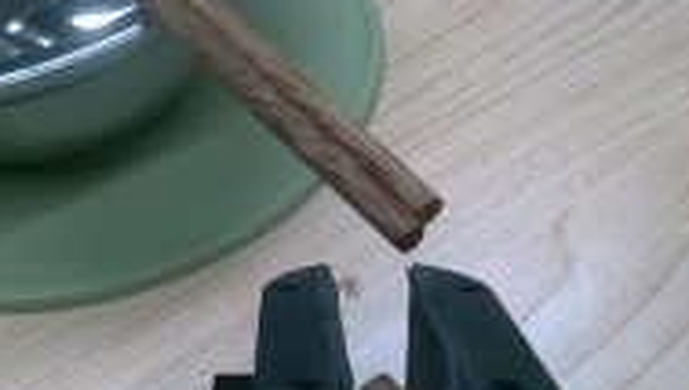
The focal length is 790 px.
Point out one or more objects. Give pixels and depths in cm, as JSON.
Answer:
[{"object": "green round mat", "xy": [67, 220], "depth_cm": 17.8}]

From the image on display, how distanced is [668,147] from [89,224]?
0.134 metres

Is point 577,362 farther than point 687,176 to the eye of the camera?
No

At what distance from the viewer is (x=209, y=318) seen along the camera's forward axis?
162 millimetres

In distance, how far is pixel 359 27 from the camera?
219 millimetres

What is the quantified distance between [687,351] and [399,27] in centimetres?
11.6

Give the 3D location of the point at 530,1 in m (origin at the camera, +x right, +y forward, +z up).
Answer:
(0.051, 0.230, 0.052)

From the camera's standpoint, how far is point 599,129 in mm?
194

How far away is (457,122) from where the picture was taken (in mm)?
198

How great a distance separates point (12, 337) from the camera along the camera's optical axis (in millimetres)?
161

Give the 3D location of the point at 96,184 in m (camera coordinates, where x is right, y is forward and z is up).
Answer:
(-0.059, 0.185, 0.002)

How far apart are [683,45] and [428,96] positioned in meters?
0.067

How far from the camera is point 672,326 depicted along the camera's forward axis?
0.512 feet

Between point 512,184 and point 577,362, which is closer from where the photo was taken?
point 577,362

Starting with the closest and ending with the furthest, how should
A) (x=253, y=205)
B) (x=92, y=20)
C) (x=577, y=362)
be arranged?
(x=577, y=362) < (x=253, y=205) < (x=92, y=20)

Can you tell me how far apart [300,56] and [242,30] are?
0.261 feet

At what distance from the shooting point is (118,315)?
16.4 centimetres

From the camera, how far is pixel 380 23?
8.69 inches
